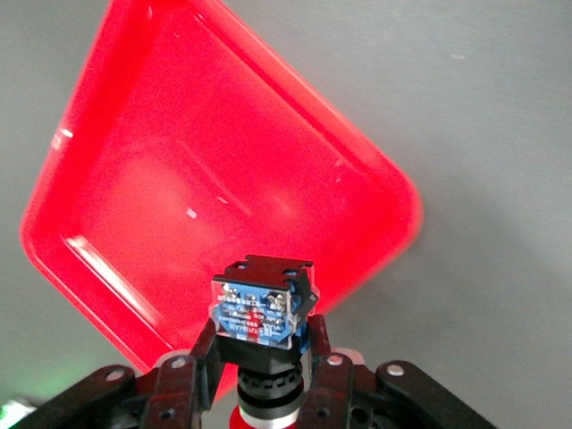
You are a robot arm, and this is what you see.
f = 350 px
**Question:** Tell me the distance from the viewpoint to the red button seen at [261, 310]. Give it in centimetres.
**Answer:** 13.5 centimetres.

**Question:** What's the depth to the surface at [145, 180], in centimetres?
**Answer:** 32.2 centimetres.

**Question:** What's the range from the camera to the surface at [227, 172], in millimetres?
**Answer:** 290 millimetres.

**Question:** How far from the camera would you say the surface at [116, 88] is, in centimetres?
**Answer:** 29.2 centimetres.

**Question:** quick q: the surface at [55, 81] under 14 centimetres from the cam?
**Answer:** No.

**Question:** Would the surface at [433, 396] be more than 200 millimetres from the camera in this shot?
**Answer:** No.

